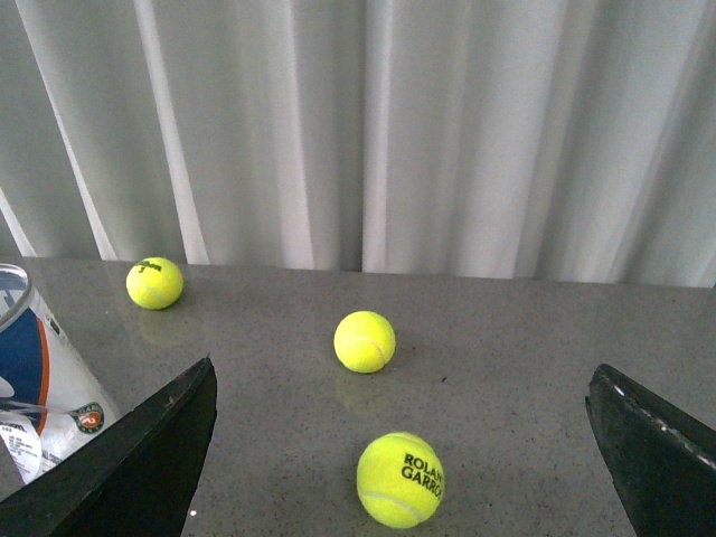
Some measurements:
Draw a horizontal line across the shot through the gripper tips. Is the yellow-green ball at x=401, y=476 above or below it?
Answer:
In the shot, the yellow-green ball at x=401, y=476 is below the gripper tips.
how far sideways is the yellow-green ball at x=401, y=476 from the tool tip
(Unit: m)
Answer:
About 0.022 m right.
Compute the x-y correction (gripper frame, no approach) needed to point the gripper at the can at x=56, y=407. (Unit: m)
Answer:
Go 0.187 m left and 0.130 m down.
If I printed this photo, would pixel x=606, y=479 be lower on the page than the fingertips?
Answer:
Yes.
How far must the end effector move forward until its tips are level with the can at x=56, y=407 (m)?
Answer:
Roughly 0.110 m.
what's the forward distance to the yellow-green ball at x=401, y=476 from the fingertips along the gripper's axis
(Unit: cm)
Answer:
13.0 cm.
